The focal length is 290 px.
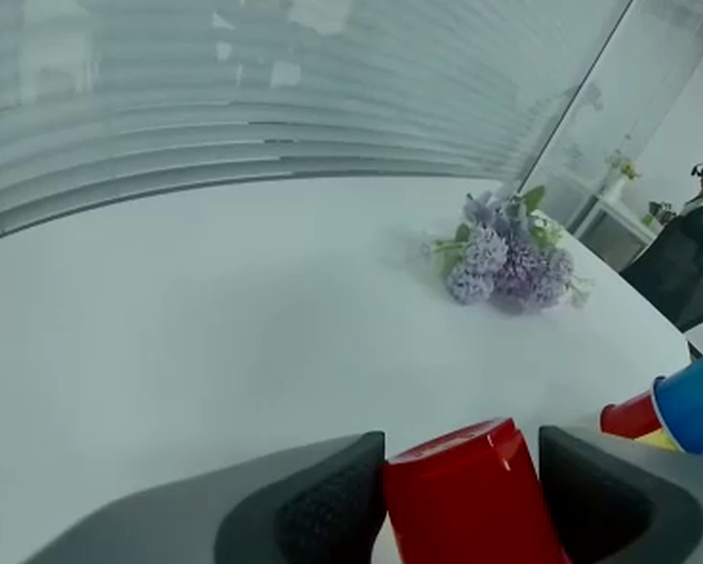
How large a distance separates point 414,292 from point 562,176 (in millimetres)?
1122

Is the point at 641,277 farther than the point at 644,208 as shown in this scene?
No

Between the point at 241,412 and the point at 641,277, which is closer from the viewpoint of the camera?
the point at 241,412

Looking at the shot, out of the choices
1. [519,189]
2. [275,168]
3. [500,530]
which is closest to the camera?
[500,530]

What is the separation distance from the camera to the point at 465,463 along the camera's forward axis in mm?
66

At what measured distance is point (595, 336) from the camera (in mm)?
280

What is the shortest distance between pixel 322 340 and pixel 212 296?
0.303 feet

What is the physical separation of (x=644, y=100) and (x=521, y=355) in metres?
1.799

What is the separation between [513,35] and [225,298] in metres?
0.573

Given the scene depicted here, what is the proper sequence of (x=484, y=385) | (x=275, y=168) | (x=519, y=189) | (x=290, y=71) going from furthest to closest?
(x=519, y=189)
(x=275, y=168)
(x=290, y=71)
(x=484, y=385)

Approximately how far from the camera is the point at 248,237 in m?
0.285

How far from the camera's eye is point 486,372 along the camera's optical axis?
0.719ft

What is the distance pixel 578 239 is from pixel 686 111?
167.8 cm

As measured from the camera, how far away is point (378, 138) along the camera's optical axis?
413mm

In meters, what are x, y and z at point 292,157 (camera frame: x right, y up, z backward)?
(-0.081, 0.158, -0.371)

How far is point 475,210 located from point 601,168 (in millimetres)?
1673

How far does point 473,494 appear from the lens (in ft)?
0.202

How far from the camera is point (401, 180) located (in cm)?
47.2

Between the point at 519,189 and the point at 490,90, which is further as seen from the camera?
the point at 519,189

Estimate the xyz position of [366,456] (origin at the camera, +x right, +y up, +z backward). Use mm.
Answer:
(2, -50, -77)

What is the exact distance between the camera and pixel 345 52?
0.298 meters

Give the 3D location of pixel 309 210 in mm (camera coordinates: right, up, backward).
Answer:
(-50, 81, -340)

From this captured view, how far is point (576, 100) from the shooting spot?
551 millimetres
